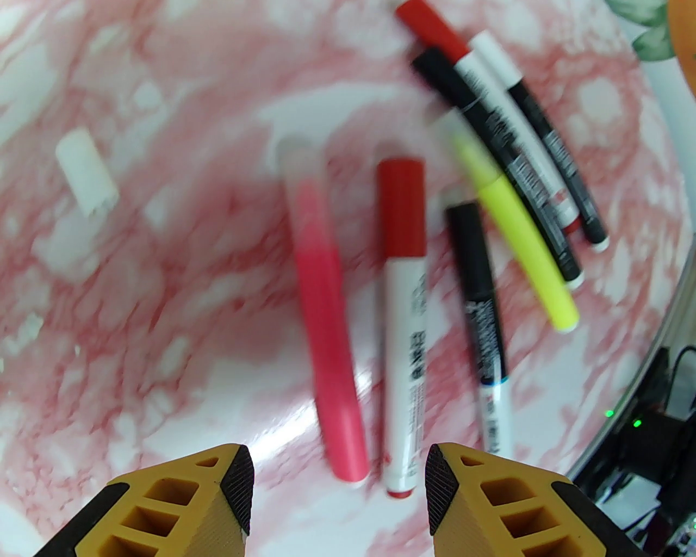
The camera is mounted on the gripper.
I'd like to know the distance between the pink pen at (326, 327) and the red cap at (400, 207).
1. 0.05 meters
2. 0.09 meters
1.
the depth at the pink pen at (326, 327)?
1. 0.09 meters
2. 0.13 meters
2.
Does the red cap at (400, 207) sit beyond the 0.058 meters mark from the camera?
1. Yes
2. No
1.
